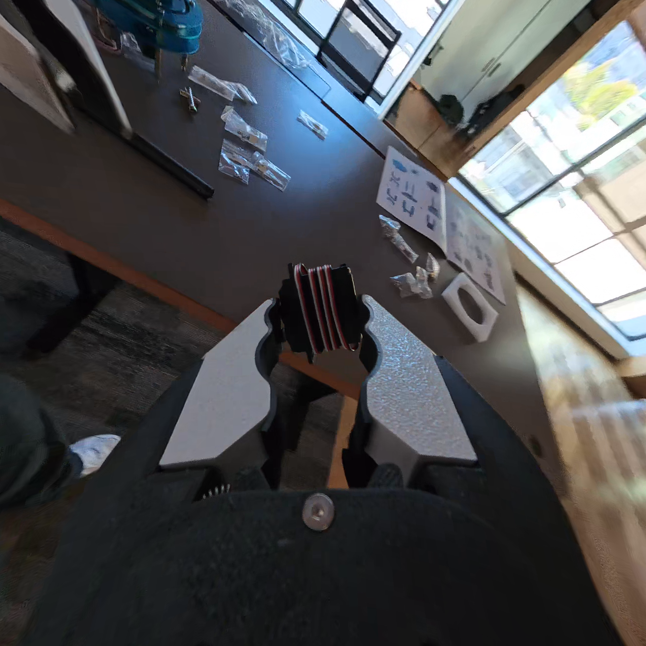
<question>Give the 3D distance separating the surface at 597,74 and the surface at 162,5. Give it in meters.</question>
<answer>4.05</answer>
<question>Does the surface at 162,5 or the surface at 642,505 sit farther from the camera?</question>
<answer>surface at 642,505</answer>
<question>How much is the distance from the surface at 314,480 to the surface at 642,505? Give it in meters.</question>
<answer>4.24</answer>
<question>What's the straight distance from the surface at 454,468 over to the surface at 643,399? Give it in meters.</question>
<answer>7.65</answer>
<question>0.03m: is the surface at 455,400 farther than that from the camera?</question>
<answer>Yep.</answer>
